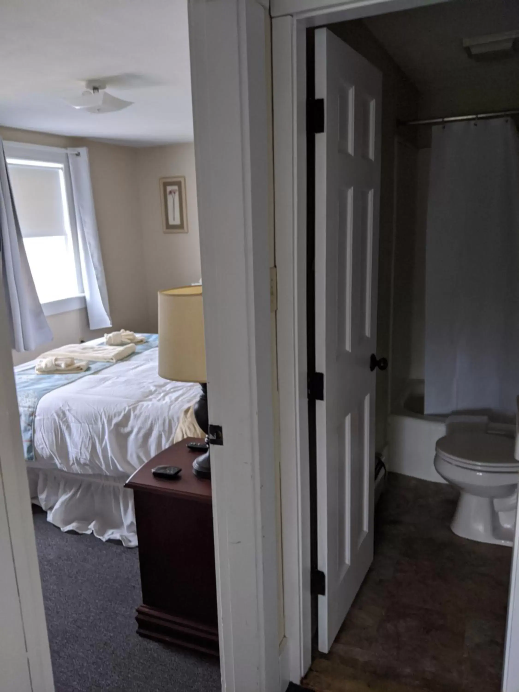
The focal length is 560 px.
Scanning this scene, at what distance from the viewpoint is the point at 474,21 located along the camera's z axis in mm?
2170

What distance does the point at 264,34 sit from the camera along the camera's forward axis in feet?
4.58

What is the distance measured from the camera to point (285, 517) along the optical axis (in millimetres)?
1708

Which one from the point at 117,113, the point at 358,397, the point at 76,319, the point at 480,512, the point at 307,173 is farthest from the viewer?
the point at 76,319

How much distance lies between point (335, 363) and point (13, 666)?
124 cm

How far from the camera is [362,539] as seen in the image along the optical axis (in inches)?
87.7

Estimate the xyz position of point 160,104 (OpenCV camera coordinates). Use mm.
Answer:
(-644, -1569, 3613)

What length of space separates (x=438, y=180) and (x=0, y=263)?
9.25 feet

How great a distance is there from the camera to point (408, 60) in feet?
8.86

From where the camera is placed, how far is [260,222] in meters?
1.43

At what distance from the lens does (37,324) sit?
4.41 metres

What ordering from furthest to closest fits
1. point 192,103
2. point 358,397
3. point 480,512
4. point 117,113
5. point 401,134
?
1. point 117,113
2. point 401,134
3. point 480,512
4. point 358,397
5. point 192,103

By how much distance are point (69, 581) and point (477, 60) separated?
3054 mm

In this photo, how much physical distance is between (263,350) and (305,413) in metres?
0.28

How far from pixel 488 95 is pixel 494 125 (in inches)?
19.7

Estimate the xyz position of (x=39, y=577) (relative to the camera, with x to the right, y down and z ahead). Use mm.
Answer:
(-304, 321, 769)

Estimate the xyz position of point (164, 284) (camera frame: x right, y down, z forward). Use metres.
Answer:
(-0.99, -0.64, 5.83)

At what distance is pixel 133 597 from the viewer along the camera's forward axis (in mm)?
2301

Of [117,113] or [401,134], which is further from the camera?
[117,113]

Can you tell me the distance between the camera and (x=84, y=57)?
8.49 ft

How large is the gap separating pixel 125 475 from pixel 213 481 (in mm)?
1328

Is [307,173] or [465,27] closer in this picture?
[307,173]
